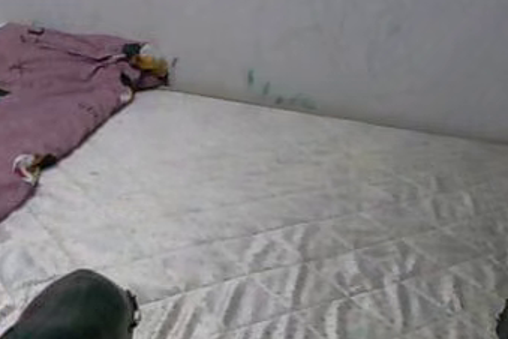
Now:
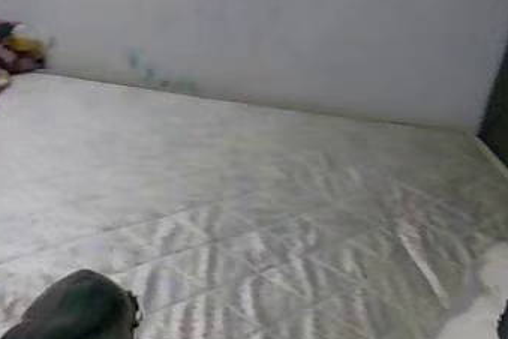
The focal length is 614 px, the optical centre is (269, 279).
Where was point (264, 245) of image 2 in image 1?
[358, 268]
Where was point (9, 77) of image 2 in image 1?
[133, 93]
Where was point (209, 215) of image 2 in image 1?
[304, 233]
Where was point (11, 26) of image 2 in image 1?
[139, 46]
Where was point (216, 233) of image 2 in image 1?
[309, 252]
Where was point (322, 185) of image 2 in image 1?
[430, 208]
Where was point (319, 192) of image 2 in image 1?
[425, 216]
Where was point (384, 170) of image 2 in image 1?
[501, 195]
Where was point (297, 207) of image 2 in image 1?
[399, 230]
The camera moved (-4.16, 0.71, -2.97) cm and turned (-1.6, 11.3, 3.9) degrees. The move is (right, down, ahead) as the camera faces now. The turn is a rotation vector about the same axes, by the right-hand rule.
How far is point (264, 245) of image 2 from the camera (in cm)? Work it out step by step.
Match in image 1: (358, 268)
Lens distortion: small
Without the rotation = (358, 268) rotated by (1.6, -11.3, -3.9) degrees = (235, 249)
Shift in x = 235 - 264 = -29 px
Pixels from centre = 235 - 269 = -34 px
Depth = (focal length * move right - pixels from centre * move ahead) / shift = (614 * (-4.16) - (-34) * (-2.97)) / (-29) = (-2554.24 - 100.98) / (-29) = -2655.22 / (-29) = 91.6 cm
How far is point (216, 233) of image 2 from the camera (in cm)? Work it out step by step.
Match in image 1: (309, 252)
Lens distortion: small
Without the rotation = (309, 252) rotated by (1.6, -11.3, -3.9) degrees = (185, 236)
Shift in x = 185 - 216 = -31 px
Pixels from centre = 185 - 269 = -84 px
Depth = (focal length * move right - pixels from centre * move ahead) / shift = (614 * (-4.16) - (-84) * (-2.97)) / (-31) = (-2554.24 - 249.48) / (-31) = -2803.72 / (-31) = 90.4 cm
